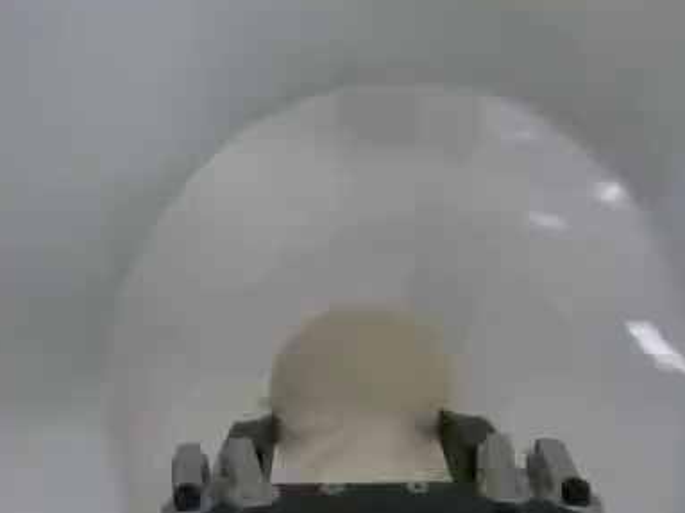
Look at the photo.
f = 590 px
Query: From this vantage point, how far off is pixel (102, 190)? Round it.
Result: 29 centimetres
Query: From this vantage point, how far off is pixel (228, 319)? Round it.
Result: 29 centimetres
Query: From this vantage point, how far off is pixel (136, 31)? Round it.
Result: 30 centimetres
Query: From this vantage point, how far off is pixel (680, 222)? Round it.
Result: 35 centimetres
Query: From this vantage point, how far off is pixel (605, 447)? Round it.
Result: 32 centimetres
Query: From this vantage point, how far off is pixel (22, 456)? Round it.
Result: 27 centimetres
